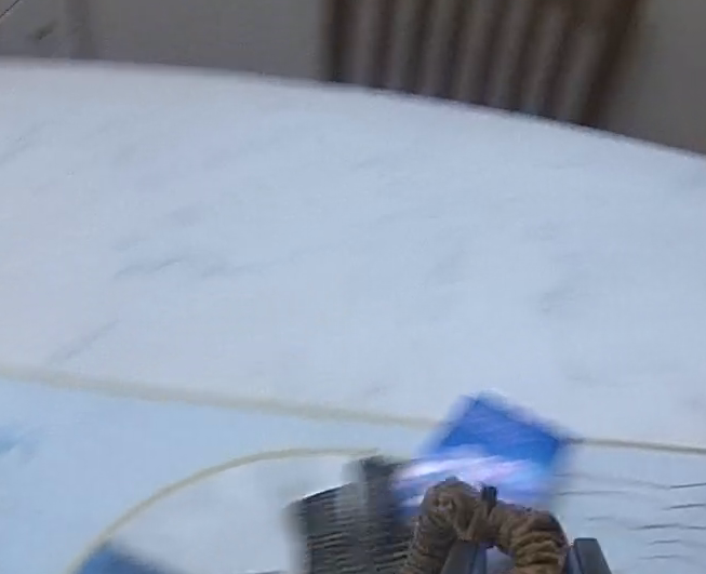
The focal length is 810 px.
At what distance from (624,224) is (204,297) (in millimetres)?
261

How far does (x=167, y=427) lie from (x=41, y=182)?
0.714ft

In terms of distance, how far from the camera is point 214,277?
16.96 inches

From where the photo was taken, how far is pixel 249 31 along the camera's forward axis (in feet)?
4.016

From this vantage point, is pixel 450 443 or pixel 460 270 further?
pixel 460 270

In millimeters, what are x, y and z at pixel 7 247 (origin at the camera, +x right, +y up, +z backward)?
(-204, 27, -442)

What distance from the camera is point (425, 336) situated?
40.6 cm

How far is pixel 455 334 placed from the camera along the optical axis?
408 mm

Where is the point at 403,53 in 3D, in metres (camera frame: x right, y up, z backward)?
(0.065, 0.345, -1.164)

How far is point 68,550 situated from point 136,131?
1.013 feet

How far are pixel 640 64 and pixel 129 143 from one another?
0.925 m

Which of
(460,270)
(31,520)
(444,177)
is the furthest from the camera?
(444,177)

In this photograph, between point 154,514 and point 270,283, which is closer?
point 154,514

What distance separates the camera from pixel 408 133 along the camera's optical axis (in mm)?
547

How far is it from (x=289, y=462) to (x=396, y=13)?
91.8 centimetres

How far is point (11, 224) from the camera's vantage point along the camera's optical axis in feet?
1.500

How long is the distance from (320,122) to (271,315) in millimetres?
188

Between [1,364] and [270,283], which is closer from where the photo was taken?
[1,364]

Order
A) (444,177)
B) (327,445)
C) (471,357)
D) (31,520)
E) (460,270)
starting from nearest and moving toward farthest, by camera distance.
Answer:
(31,520) → (327,445) → (471,357) → (460,270) → (444,177)

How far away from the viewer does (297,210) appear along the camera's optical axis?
0.476m

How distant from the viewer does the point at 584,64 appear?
1.110 meters

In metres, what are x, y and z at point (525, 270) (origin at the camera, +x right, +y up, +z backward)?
(0.097, 0.010, -0.450)

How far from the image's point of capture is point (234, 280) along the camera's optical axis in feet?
1.405
